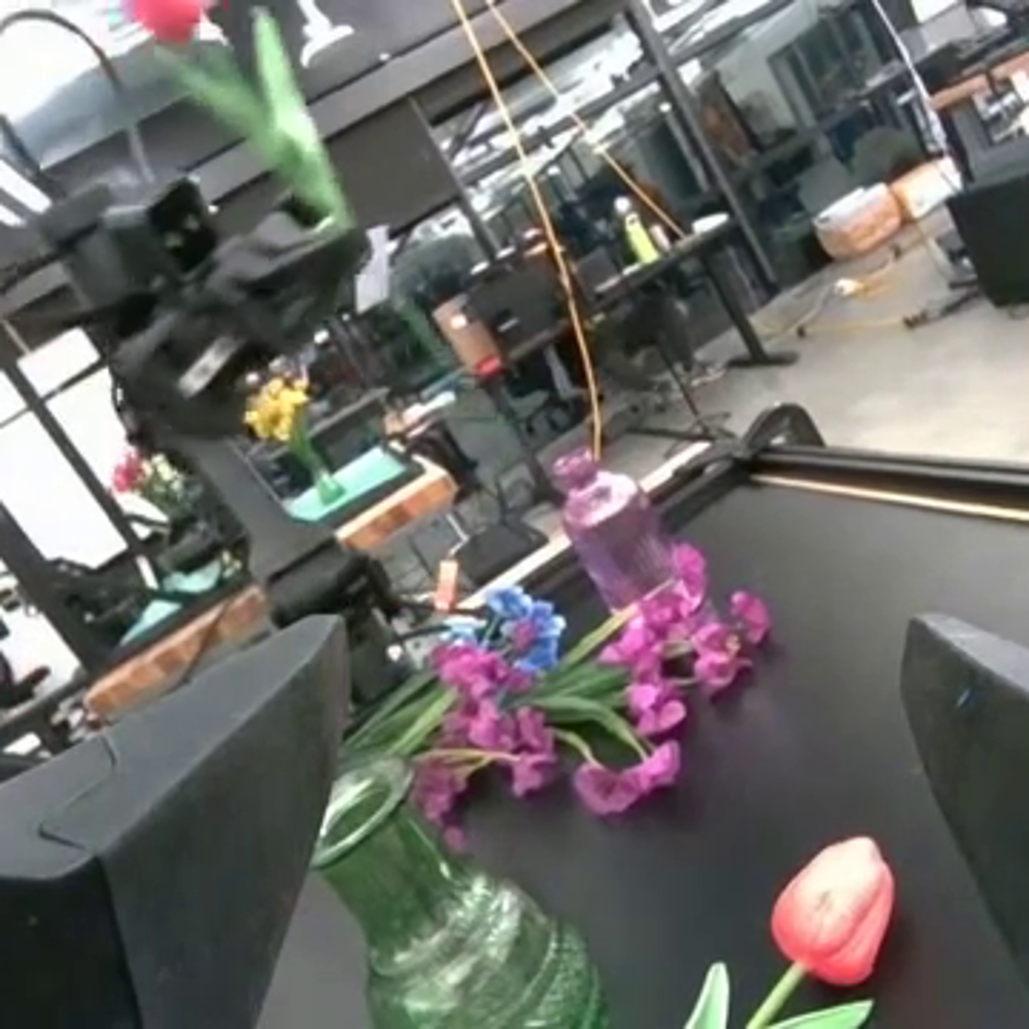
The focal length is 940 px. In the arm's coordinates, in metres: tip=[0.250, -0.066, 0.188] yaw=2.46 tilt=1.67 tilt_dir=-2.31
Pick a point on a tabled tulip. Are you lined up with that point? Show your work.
Tabled tulip: at (830, 910)
Going straight down, the gripper lands: below the picture
Gap right in the picture ≈ -0.009 m
Gap up in the picture ≈ 0.159 m
Picture right, in the arm's axes = (cos(yaw), sin(yaw)) = (cos(2.46), sin(2.46)) = (-0.777, 0.630)
Picture up, in the arm's axes = (-sin(yaw), cos(yaw)) = (-0.630, -0.777)
Move = gap right × picture right + gap up × picture up = -0.009 × (-0.777, 0.630) + 0.159 × (-0.630, -0.777) = (-0.093, -0.129) m
Goal = tip + move = (0.250, -0.066) + (-0.093, -0.129) = (0.157, -0.195) m
Length of the move = √((-0.093)² + (-0.129)²) = 0.159 m
Lined up (within 0.02 m)? 0.159 ≥ 0.02, so no
